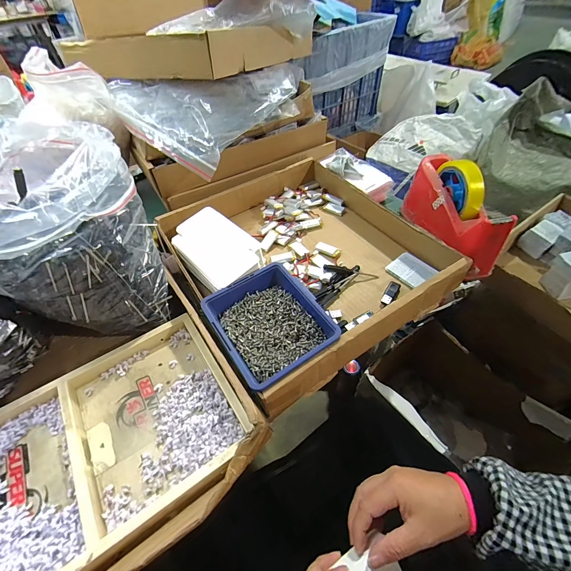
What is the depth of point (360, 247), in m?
0.452
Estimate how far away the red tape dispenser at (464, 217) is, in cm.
46.4
